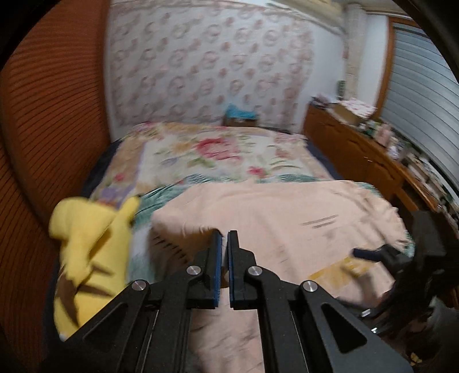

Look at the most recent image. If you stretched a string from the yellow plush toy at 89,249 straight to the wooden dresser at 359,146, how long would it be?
Around 73.5 in

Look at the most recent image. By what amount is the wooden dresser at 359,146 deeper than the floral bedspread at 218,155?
Around 10.2 in

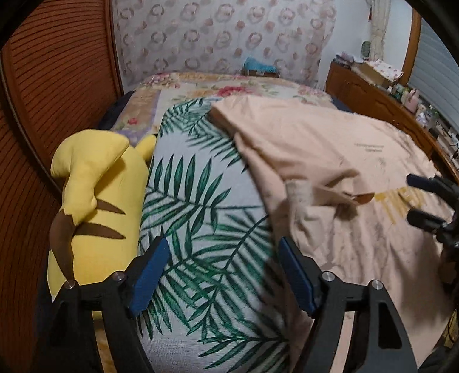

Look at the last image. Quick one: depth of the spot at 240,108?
Around 9.9 in

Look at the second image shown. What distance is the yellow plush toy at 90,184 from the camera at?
Around 8.7 in

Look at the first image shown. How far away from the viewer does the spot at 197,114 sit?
Around 72.2 in

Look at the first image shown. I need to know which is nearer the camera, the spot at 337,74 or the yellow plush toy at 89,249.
The yellow plush toy at 89,249

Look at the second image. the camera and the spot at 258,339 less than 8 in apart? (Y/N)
Y

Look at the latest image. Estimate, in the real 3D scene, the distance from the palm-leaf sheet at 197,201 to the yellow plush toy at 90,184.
Around 7.8 in

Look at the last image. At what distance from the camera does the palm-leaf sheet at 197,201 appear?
Around 6.0 in

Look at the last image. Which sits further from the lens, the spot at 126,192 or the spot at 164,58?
The spot at 164,58

